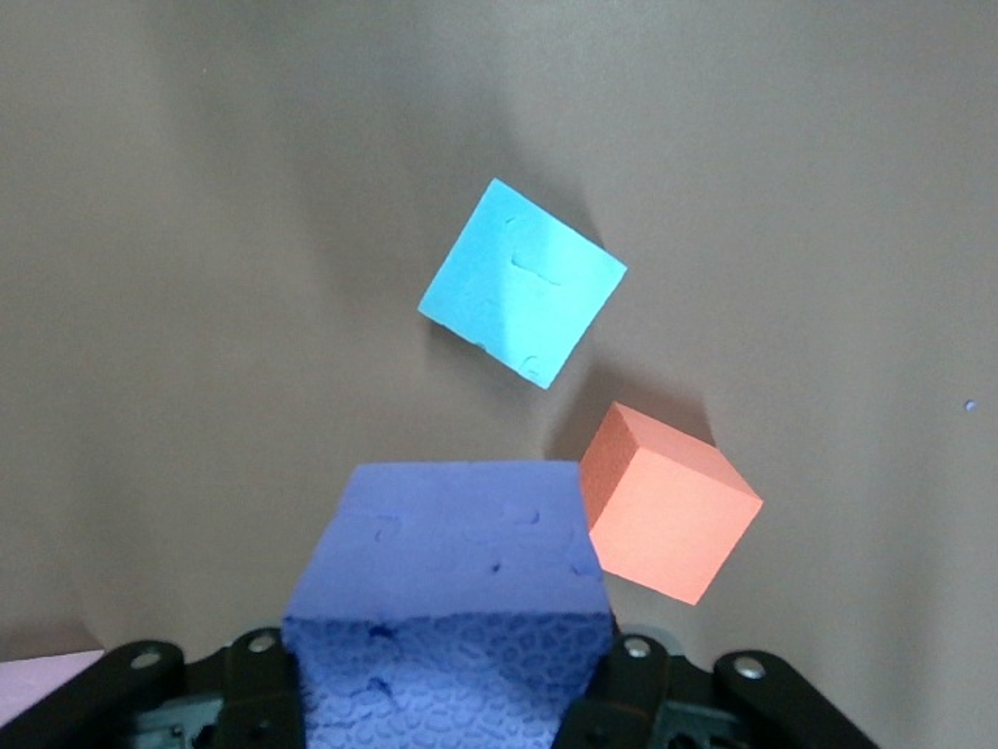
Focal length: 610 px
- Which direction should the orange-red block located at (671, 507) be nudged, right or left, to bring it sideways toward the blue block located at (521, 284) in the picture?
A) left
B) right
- A
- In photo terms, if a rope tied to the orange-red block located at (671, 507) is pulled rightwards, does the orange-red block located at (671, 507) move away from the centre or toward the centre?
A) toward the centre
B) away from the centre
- B
